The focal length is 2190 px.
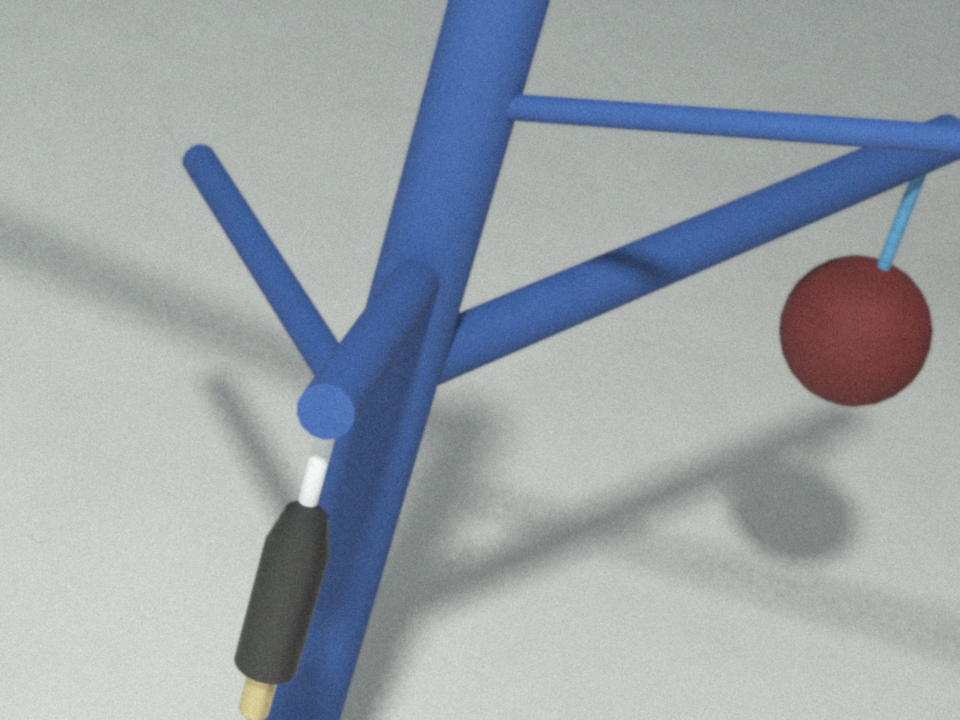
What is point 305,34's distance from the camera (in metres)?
1.109

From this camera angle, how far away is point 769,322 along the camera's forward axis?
0.947m

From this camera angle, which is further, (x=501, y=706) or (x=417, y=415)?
(x=501, y=706)

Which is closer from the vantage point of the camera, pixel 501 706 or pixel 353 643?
pixel 353 643

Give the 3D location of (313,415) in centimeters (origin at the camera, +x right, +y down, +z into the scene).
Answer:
(-2.7, 0.9, 35.3)

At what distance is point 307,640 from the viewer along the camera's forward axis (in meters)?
0.469

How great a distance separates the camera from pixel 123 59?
3.333 ft

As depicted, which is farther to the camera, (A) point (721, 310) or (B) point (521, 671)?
(A) point (721, 310)

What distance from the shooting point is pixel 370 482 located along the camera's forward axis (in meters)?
0.450

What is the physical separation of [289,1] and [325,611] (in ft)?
2.382

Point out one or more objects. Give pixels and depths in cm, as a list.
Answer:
- plug [281,605]: 36.8 cm

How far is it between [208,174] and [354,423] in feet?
0.366

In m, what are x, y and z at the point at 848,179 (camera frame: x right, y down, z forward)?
(0.088, -0.043, 0.524)

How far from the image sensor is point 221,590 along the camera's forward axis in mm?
665

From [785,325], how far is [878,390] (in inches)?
1.15

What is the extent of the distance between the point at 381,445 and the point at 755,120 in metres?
0.106

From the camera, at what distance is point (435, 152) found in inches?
16.44

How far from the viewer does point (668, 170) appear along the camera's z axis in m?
1.076
